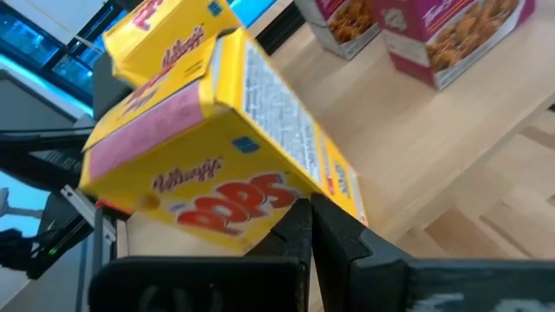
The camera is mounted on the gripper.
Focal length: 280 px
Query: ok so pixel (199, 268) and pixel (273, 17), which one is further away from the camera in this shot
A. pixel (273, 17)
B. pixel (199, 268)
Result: A.
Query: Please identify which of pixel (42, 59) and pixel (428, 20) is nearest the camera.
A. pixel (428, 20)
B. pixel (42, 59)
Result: A.
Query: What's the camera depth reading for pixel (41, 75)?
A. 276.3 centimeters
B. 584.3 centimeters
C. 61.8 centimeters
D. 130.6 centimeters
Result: A.
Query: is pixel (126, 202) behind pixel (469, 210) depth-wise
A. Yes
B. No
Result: B.
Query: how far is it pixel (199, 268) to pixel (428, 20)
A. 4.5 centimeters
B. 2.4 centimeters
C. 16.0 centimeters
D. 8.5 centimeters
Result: C.
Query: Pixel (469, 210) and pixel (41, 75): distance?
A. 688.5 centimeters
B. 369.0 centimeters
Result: B.
